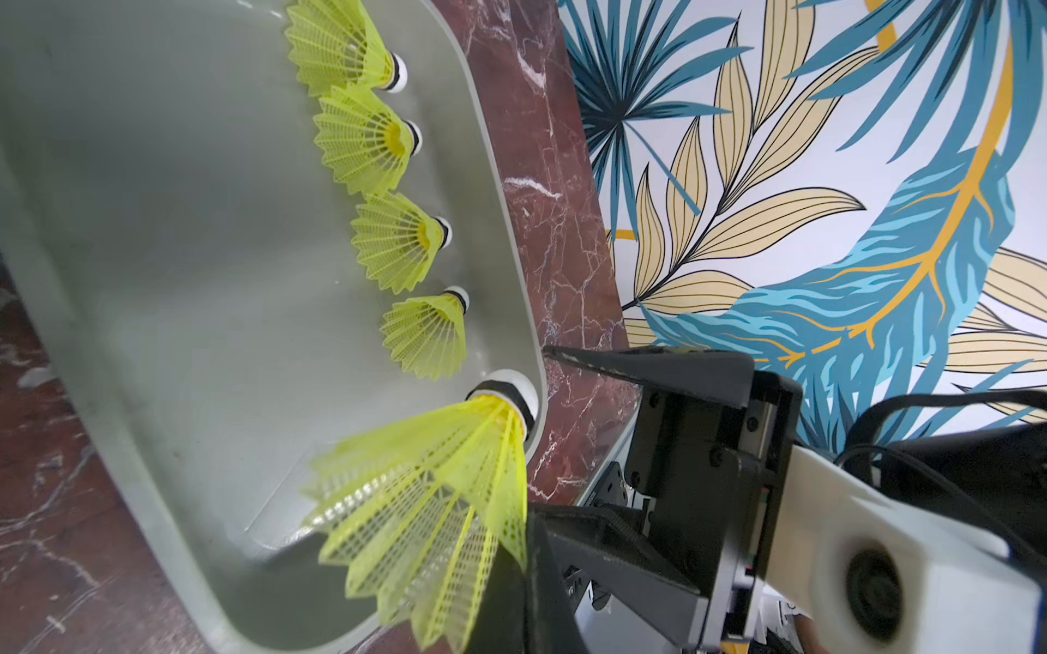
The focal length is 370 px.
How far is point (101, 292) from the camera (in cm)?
16.5
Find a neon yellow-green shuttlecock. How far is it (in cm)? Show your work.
Pixel: (398, 239)
Edges: (367, 276), (416, 206)
Span in the image = sqrt((416 - 367)^2 + (276 - 206)^2) = 85 px
Actual span ≈ 6.3 cm
Depth = focal length * actual span / span in the image = 370 * 6.3 / 85 = 27.4 cm
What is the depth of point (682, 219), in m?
0.611
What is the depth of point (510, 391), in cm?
13.0
